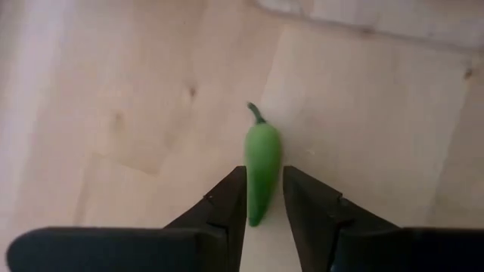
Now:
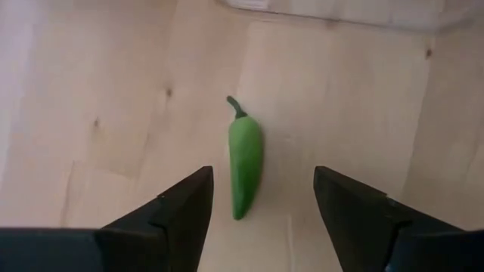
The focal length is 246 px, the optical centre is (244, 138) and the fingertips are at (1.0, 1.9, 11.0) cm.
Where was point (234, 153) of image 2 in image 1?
[250, 160]
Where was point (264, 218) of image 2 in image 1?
[279, 227]
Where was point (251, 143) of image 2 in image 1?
[268, 151]
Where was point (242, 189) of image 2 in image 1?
[259, 196]
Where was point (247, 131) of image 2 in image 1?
[265, 139]
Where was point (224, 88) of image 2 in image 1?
[249, 90]
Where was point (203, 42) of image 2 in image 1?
[230, 43]
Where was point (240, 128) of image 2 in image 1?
[258, 135]
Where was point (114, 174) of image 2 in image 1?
[133, 170]
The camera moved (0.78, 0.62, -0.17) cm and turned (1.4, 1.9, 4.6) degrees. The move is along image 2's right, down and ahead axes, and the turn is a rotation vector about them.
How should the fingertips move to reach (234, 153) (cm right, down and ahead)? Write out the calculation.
In image 1: (250, 160)
Lens distortion: small
Without the rotation = (250, 160) rotated by (-1.4, -1.9, -4.6) degrees = (244, 166)
Disparity in y = 166 - 153 = 13 px
Pixels from centre = 166 - 138 = 28 px
Depth = (focal length × move down - pixels from centre × move ahead) / disparity = (246 × 0.62 - 28 × (-0.17)) / 13 = (152.52 - (-4.76)) / 13 = 157.28 / 13 = 12.1 cm
Right of the camera = (x - centre x) × depth / focal length = (234 - 244) × 12.1 / 246 = -0.5 cm
Down from the camera = (y - centre y) × depth / focal length = (153 - 138) × 12.1 / 246 = 0.7 cm
Offset = (right, down, depth) - fingertips = (-0.5, 0.7, 12.1) - (1.0, 1.9, 11.0) = (-1.5, -1.2, 1.1) cm
Between the fingers? no
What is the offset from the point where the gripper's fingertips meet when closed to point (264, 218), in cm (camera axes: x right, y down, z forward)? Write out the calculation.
In image 1: (279, 227)
Lens distortion: small
Without the rotation = (279, 227) rotated by (-1.4, -1.9, -4.6) degrees = (278, 231)
Disparity in x = 278 - 264 = 14 px
Pixels from centre = 278 - 244 = 34 px
Depth = (focal length × move right - pixels from centre × move ahead) / disparity = (246 × 0.78 - 34 × (-0.17)) / 14 = (191.88 - (-5.78)) / 14 = 197.66 / 14 = 14.1 cm
Right of the camera = (x - centre x) × depth / focal length = (264 - 244) × 14.1 / 246 = 1.1 cm
Down from the camera = (y - centre y) × depth / focal length = (218 - 138) × 14.1 / 246 = 4.6 cm
Offset = (right, down, depth) - fingertips = (1.1, 4.6, 14.1) - (1.0, 1.9, 11.0) = (0.1, 2.7, 3.1) cm
Between the fingers? no
